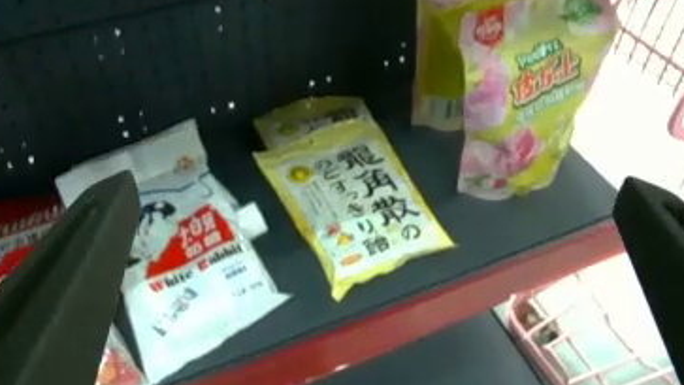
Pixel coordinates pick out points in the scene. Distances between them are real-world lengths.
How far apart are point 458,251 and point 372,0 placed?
29.4 cm

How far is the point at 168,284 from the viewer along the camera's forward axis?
1.755 ft

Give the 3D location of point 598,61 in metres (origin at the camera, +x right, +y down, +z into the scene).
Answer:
(0.246, -0.125, 0.606)

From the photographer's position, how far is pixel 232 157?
686 millimetres

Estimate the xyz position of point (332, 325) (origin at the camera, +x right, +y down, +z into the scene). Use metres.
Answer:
(-0.009, 0.120, 0.547)

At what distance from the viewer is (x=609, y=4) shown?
599 mm

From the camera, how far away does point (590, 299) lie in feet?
3.784

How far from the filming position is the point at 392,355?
3.148ft

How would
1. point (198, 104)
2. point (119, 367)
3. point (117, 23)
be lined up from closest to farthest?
point (119, 367), point (117, 23), point (198, 104)

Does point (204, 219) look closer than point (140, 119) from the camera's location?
Yes

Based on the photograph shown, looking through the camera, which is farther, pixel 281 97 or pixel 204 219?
pixel 281 97

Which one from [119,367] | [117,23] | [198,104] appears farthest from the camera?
[198,104]

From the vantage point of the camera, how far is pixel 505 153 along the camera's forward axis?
2.023 ft

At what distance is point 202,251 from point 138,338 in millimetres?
92

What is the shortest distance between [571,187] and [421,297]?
22.8cm

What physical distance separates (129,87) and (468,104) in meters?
0.340

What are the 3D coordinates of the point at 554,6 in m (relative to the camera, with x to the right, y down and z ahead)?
(0.197, -0.171, 0.585)

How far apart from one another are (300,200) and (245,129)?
15.2 centimetres

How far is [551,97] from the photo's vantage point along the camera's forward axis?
0.603m

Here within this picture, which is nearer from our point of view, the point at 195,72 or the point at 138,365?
the point at 138,365

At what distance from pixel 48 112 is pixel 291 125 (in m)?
0.251

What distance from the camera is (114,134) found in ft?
2.174

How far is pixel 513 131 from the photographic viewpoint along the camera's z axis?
23.63 inches
